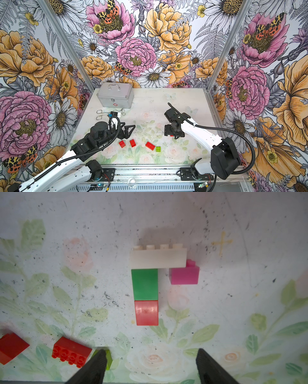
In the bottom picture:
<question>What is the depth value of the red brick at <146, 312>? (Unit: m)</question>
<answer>0.149 meters</answer>
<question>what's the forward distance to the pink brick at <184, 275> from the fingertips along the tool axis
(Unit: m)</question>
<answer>0.060 meters</answer>
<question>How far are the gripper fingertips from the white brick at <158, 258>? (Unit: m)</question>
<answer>0.091 meters</answer>
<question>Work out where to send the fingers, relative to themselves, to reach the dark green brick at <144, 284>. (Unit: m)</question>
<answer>0.009 meters to the left / 0.036 meters up / 0.061 meters forward</answer>
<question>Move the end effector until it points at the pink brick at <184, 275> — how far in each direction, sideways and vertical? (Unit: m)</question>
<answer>0.039 meters to the right / 0.048 meters up</answer>
